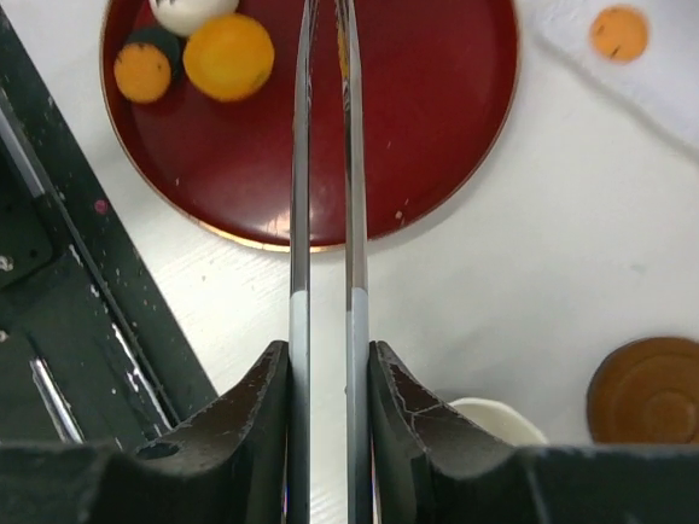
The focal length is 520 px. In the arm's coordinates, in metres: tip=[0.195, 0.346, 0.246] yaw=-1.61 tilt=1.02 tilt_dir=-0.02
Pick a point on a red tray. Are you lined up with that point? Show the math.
Red tray: at (208, 150)
Where the gripper would land if it went straight down: (344, 358)
Offset right in the image ≈ -0.101 m
Offset up in the image ≈ 0.154 m
Image right, in the arm's axes = (cos(yaw), sin(yaw)) = (cos(-1.61), sin(-1.61)) = (-0.039, -0.999)
Image up, in the arm's axes = (-sin(yaw), cos(yaw)) = (0.999, -0.039)
Move = offset right × image right + offset up × image up = -0.101 × (-0.039, -0.999) + 0.154 × (0.999, -0.039) = (0.158, 0.095) m
New position = tip + move = (0.195, 0.346) + (0.158, 0.095) = (0.353, 0.441) m
Length of the move = √(0.158² + 0.095²) = 0.184 m
Lined up (within 0.02 m)? 0.184 ≥ 0.02, so no
